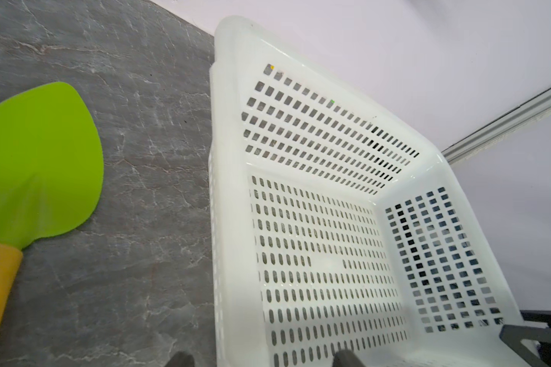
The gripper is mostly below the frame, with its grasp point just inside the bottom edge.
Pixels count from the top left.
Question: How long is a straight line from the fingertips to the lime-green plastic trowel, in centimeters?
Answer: 17.8

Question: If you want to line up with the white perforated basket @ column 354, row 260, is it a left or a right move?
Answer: right

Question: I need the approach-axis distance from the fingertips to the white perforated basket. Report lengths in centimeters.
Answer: 19.1

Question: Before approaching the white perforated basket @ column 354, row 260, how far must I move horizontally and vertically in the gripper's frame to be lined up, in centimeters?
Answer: 11.5 right and 9.4 down

